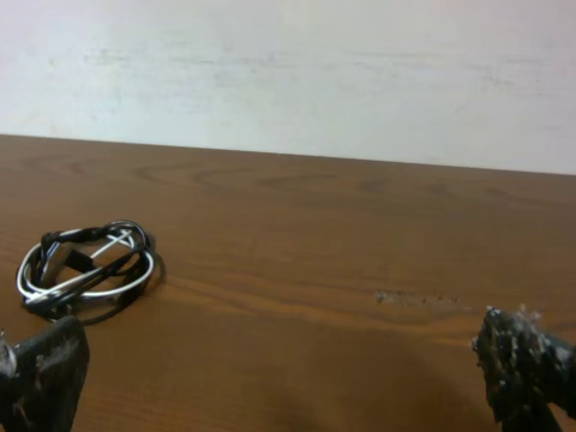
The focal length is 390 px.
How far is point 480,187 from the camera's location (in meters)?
0.540

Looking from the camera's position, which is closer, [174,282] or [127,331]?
[127,331]

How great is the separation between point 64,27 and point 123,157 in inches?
8.67

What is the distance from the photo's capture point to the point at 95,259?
395mm

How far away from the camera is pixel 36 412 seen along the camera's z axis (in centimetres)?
7.4

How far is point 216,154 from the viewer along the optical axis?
63.6 cm

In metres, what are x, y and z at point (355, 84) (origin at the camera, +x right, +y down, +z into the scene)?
(0.097, -0.189, 0.561)

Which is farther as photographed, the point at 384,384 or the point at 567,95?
the point at 567,95

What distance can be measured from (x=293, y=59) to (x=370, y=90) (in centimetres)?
11.9

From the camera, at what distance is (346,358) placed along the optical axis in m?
0.299

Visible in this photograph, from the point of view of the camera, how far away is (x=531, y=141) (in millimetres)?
559

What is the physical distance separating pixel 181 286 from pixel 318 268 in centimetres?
13.4

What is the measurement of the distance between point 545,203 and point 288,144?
0.362 meters

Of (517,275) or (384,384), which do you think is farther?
(517,275)

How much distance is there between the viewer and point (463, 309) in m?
0.344

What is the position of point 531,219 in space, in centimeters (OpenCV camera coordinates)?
(28.8, 0.4, 47.1)

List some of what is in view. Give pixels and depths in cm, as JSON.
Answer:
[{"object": "small scuff", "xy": [417, 299], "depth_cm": 35.3}]

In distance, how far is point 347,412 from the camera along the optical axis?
0.262m
